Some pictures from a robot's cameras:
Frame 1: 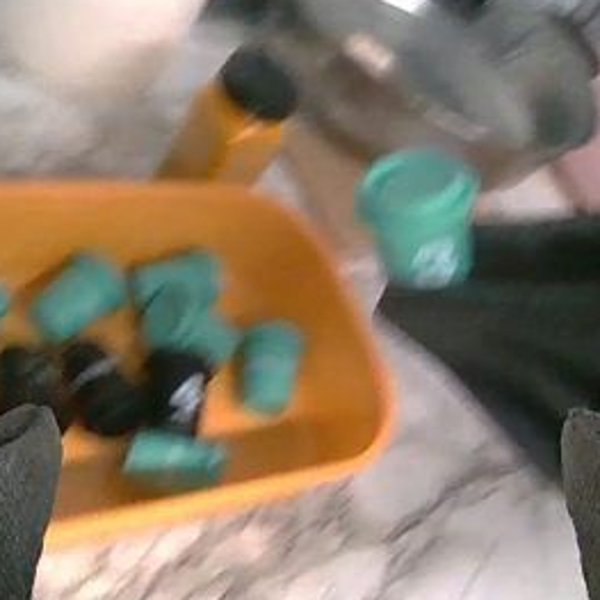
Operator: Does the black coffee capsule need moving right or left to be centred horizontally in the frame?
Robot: Right.
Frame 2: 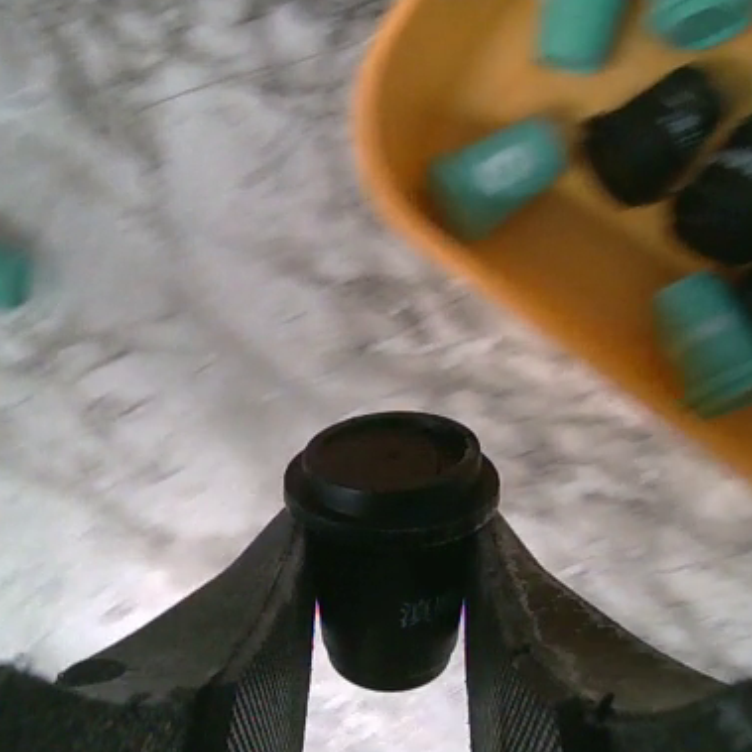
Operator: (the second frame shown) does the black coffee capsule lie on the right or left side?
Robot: Right.
